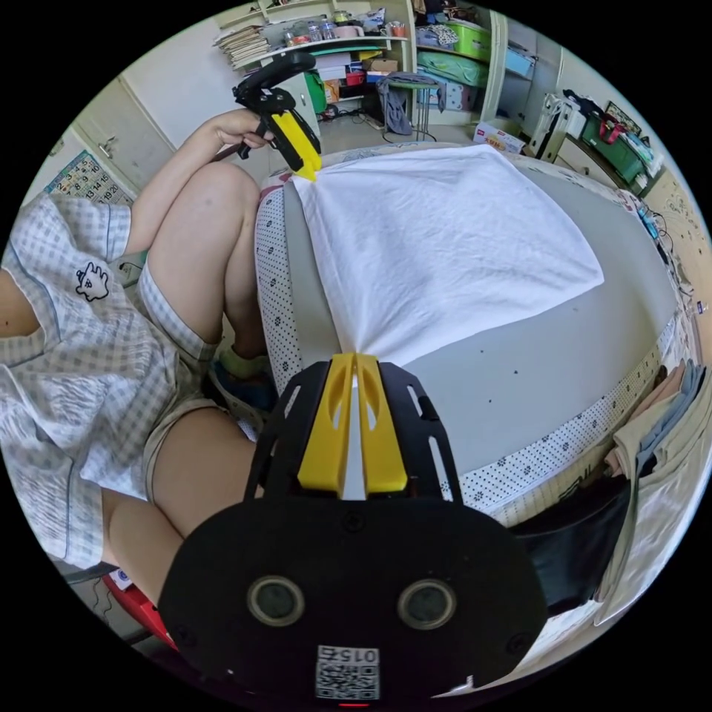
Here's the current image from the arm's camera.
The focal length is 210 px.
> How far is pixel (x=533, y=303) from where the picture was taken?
10.3 inches.
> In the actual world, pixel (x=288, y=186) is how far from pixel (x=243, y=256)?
7.9 inches.
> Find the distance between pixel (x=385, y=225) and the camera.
11.6 inches.
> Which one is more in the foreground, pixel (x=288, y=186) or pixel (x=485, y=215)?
Pixel (x=485, y=215).
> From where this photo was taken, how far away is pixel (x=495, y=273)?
10.6 inches.
